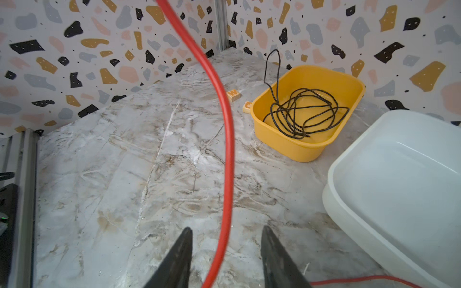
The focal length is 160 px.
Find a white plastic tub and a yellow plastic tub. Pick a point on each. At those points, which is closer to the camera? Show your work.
White plastic tub: pixel (392, 190), depth ≈ 26.5 cm
Yellow plastic tub: pixel (306, 76), depth ≈ 42.3 cm
Depths: 26.5 < 42.3
Answer: white plastic tub
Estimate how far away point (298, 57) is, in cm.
51.2
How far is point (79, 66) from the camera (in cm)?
48.1
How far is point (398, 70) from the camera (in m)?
0.355
